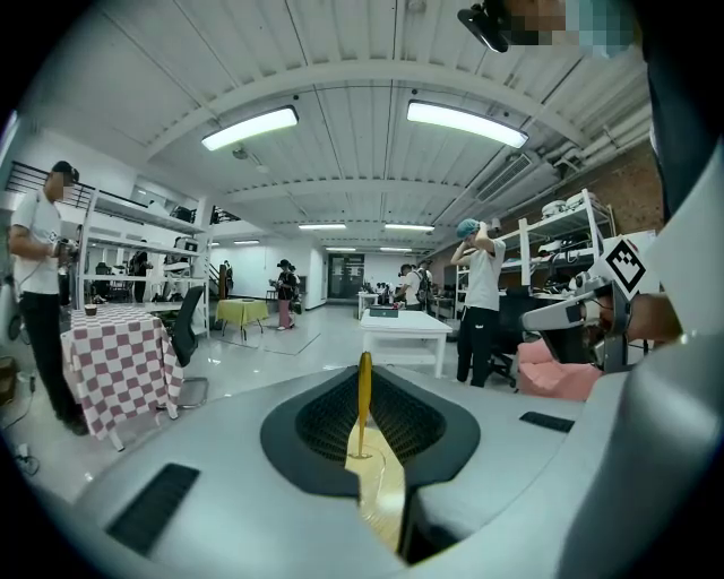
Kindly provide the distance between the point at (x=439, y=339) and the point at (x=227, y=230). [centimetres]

Close to 663.9 cm.

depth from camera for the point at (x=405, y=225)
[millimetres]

That's 4241 mm.

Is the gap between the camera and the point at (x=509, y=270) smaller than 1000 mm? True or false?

false

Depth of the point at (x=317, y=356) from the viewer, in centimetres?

The point at (x=317, y=356) sits about 240.9 cm away.

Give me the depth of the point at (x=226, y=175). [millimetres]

That's 2391 mm.

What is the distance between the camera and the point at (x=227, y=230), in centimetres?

Around 474.2 cm.

